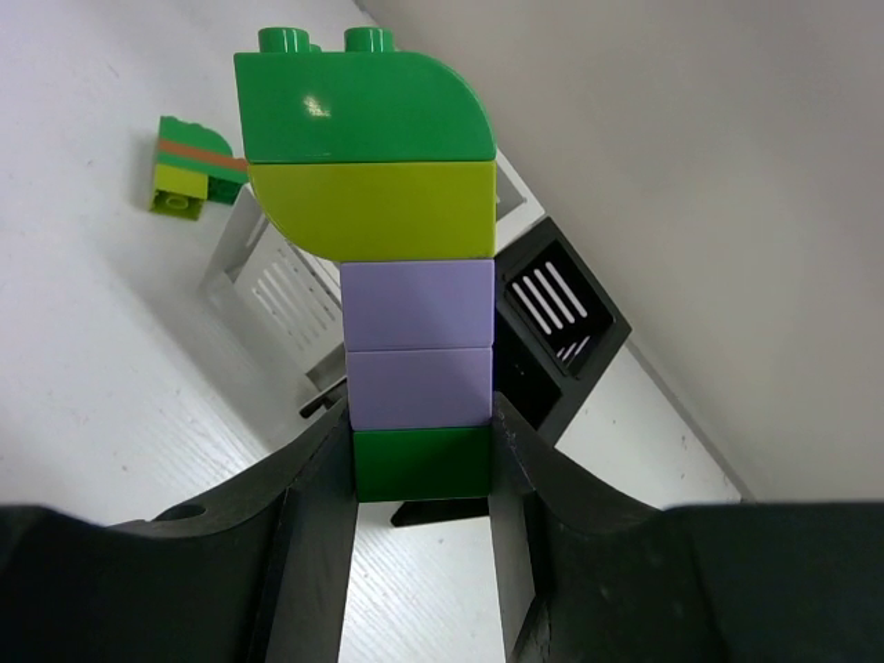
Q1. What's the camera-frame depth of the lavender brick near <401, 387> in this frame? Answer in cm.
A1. 12.0 cm.

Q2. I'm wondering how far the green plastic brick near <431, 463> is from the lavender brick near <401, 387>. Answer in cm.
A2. 2.0 cm.

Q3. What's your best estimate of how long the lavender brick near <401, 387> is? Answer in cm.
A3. 3.1 cm.

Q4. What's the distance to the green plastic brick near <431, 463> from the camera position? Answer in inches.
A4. 5.0 in.

